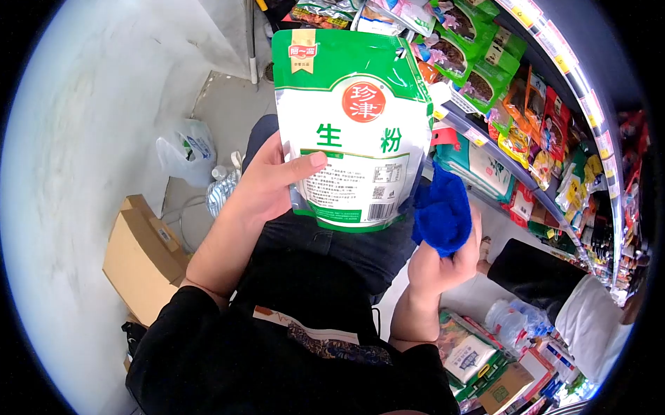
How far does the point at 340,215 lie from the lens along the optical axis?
0.764 ft

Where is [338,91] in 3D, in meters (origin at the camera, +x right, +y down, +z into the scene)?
(0.005, -0.089, 0.149)

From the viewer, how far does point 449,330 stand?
0.973 m

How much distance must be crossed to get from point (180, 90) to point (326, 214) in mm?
981

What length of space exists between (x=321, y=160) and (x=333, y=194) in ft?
0.137

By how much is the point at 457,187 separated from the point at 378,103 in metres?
0.094

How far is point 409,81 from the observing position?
0.502 feet

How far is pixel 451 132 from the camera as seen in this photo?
2.115 feet

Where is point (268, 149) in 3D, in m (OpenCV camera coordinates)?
(-0.063, -0.058, 0.200)

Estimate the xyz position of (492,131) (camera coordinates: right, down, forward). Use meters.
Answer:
(0.430, -0.200, 0.432)

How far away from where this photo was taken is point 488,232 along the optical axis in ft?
3.637

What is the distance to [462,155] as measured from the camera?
0.720 metres

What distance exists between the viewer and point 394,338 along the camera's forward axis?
34.9 centimetres

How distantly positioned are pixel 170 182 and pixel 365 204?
3.817ft

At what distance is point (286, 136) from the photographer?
0.620 feet

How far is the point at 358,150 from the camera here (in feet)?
0.602

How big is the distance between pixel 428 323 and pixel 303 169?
292 mm
